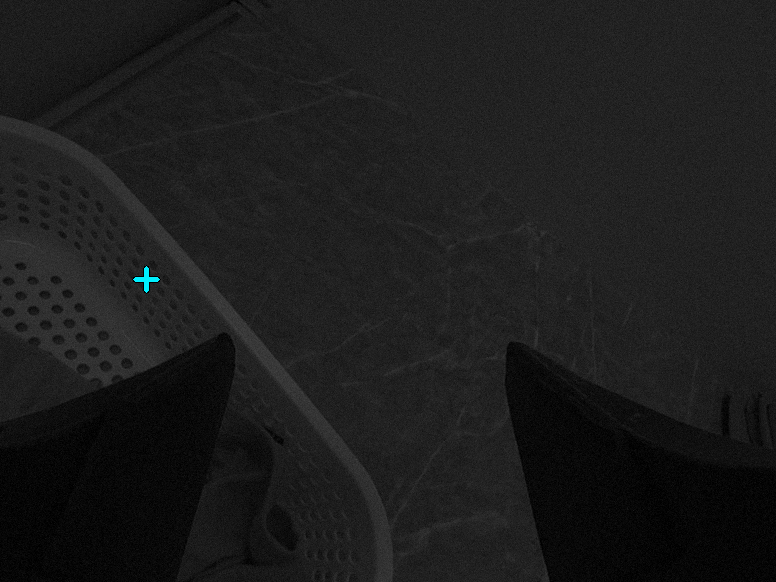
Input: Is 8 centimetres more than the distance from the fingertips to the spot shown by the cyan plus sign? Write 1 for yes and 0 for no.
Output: 0
